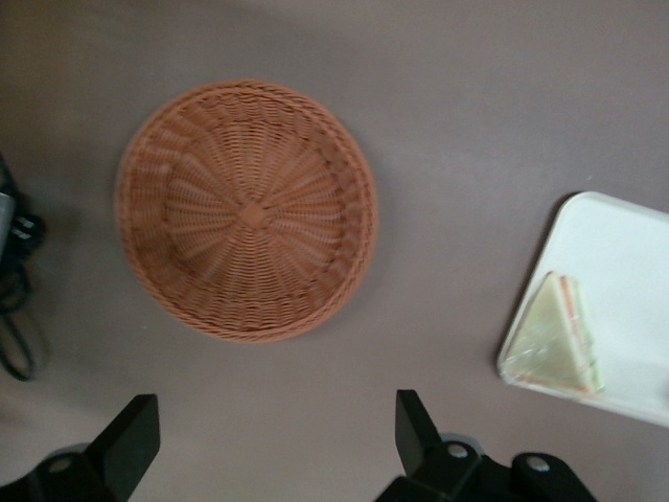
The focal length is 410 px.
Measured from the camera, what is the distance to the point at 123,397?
56.6 centimetres

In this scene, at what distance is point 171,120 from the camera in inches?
17.29

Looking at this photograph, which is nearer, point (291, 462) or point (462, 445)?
point (462, 445)

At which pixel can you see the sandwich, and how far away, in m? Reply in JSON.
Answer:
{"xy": [553, 335], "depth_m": 0.537}

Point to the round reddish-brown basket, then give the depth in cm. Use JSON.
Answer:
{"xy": [247, 209], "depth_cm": 49.4}

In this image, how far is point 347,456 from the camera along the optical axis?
22.98 inches

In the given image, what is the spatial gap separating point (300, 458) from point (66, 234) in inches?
17.34

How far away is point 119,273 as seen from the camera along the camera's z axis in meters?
0.527

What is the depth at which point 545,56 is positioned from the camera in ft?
1.535

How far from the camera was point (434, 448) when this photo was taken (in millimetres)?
109

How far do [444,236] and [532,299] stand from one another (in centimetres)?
14.4

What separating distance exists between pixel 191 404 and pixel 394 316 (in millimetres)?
310

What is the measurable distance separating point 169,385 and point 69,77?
408 mm

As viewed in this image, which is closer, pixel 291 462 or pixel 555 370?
pixel 555 370

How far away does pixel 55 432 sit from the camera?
0.579 metres

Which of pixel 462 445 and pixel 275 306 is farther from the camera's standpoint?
pixel 275 306

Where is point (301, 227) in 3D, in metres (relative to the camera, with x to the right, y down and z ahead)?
(-0.044, -0.035, 0.498)

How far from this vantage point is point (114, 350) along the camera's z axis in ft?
1.807

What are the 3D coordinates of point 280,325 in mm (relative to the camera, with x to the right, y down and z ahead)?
(-68, 83, 488)

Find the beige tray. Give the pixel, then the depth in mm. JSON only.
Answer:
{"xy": [627, 252], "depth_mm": 513}
